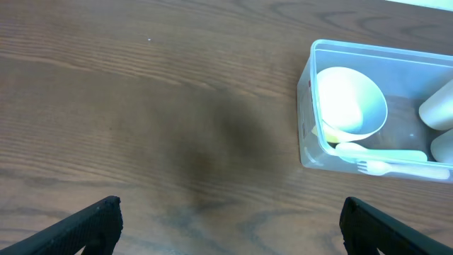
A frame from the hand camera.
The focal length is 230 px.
Measured against the claw, the fork near <393, 168> lies right.
The fingertips lie closer to one of the container near <306, 114> and the bowl near <350, 100>: the container.
In the gripper's forward direction, the gap from the tips to the fork near <393, 168> measures 18.8 cm.
